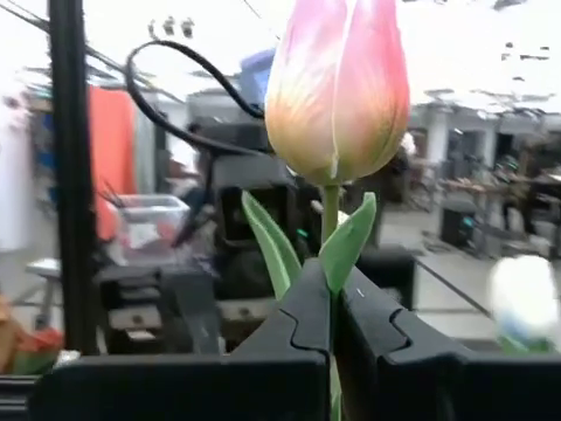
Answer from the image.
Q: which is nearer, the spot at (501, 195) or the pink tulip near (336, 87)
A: the pink tulip near (336, 87)
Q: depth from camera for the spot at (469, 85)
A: roughly 5.27 meters
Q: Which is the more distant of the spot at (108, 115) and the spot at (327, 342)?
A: the spot at (108, 115)
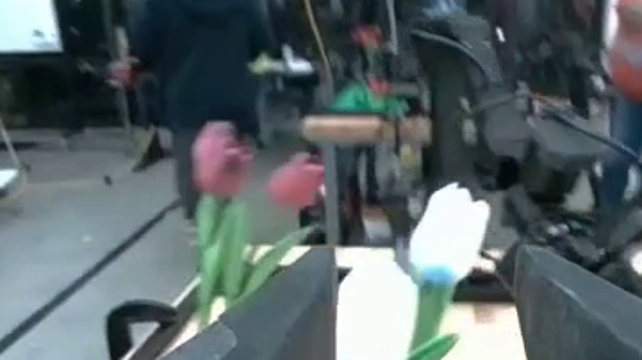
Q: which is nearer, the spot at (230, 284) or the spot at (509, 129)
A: the spot at (230, 284)
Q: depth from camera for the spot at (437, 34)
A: roughly 0.71 meters
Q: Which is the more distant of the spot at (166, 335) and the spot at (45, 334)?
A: the spot at (45, 334)
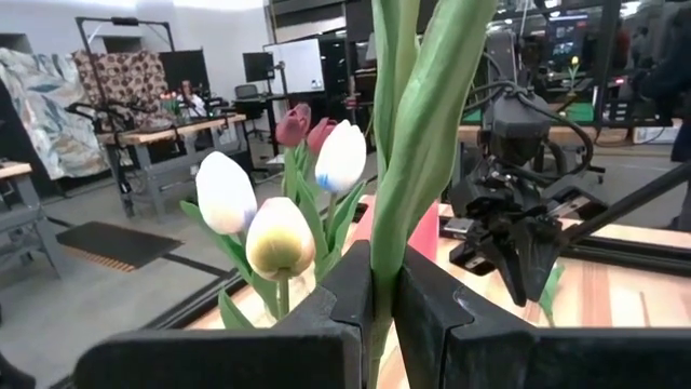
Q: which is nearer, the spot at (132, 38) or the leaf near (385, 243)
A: the leaf near (385, 243)
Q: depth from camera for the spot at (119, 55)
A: roughly 3.63 meters
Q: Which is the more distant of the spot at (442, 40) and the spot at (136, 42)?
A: the spot at (136, 42)
